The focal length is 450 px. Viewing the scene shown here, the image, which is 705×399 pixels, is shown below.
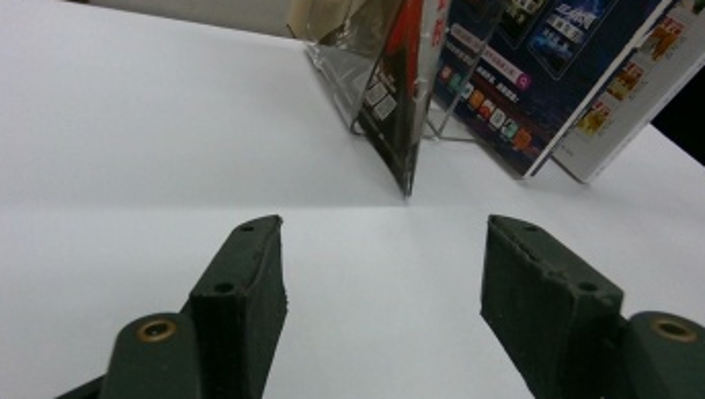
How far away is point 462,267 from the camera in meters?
0.274

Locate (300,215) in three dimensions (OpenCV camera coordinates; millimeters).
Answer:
(-31, 10, 266)

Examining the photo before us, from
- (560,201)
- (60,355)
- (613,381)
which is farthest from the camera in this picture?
(560,201)

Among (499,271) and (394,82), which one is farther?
(394,82)

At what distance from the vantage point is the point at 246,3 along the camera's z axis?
2209mm

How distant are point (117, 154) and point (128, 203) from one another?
42 mm

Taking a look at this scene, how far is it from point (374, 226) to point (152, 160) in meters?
0.138

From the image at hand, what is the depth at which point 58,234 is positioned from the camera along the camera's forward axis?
205mm

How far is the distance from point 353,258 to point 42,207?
158mm

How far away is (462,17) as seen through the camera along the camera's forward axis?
40.4 cm

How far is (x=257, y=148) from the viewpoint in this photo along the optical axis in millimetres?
303

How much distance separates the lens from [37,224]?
0.672 feet

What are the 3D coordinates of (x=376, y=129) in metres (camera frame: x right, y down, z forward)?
(0.017, -0.051, 0.333)

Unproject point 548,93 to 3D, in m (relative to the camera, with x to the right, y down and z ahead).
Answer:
(0.149, -0.081, 0.343)

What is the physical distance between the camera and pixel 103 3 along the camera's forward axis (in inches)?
69.01

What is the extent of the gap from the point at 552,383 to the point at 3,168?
261mm

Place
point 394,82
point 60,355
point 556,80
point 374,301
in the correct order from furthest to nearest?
point 556,80 > point 394,82 > point 374,301 > point 60,355

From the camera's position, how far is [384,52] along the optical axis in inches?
12.00

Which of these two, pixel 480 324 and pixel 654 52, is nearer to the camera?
pixel 480 324

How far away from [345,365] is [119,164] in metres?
0.169

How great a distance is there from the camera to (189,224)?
0.769 ft

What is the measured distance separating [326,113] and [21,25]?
0.749 feet

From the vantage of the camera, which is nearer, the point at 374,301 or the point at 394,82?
the point at 374,301
